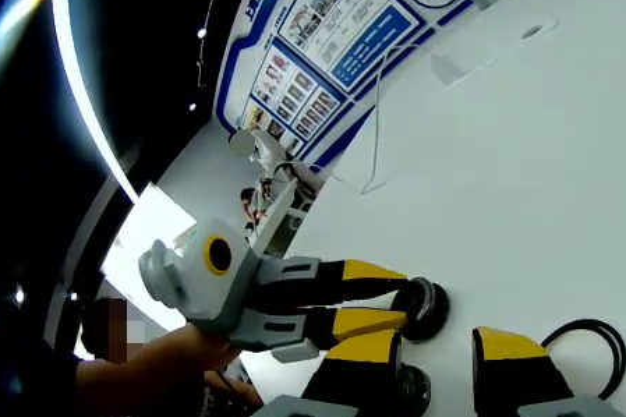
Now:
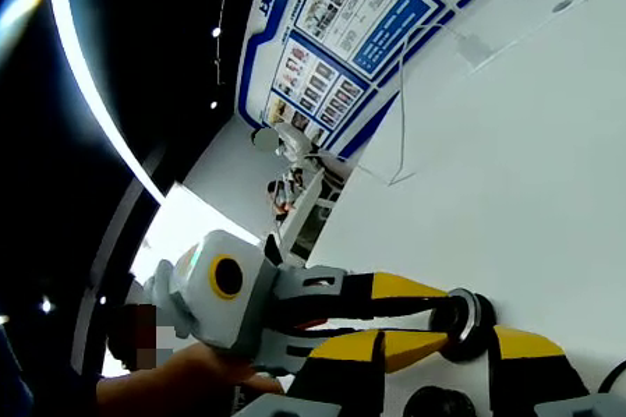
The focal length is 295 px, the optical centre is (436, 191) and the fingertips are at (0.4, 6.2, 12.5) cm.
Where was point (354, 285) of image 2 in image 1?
[328, 270]
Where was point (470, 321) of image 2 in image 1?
[425, 304]
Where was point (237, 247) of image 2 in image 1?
[228, 231]
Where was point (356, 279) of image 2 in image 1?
[329, 265]
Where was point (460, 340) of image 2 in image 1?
[416, 320]
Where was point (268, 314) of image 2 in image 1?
[249, 296]
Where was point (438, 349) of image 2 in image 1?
[398, 327]
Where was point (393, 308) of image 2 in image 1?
[362, 292]
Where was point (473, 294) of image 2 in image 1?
[430, 283]
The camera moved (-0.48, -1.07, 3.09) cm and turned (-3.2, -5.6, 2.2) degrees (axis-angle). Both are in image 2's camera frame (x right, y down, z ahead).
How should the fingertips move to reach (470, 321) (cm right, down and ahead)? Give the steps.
Match in image 1: (425, 304)
Lens distortion: too large to triangulate
Estimated depth ≈ 14.8 cm
Right of the camera ≈ 1.8 cm
Down from the camera ≈ 7.0 cm
Offset = (right, down, depth) - fingertips = (1.8, 7.0, 14.8) - (0.4, 6.2, 12.5) = (1.4, 0.8, 2.3) cm
Between the fingers? no
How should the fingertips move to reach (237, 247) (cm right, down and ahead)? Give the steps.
Match in image 1: (228, 231)
Lens distortion: too large to triangulate
Estimated depth ≈ 14.8 cm
Right of the camera ≈ -12.1 cm
Down from the camera ≈ 3.4 cm
Offset = (right, down, depth) - fingertips = (-12.1, 3.4, 14.8) - (0.4, 6.2, 12.5) = (-12.5, -2.8, 2.3) cm
Between the fingers? no
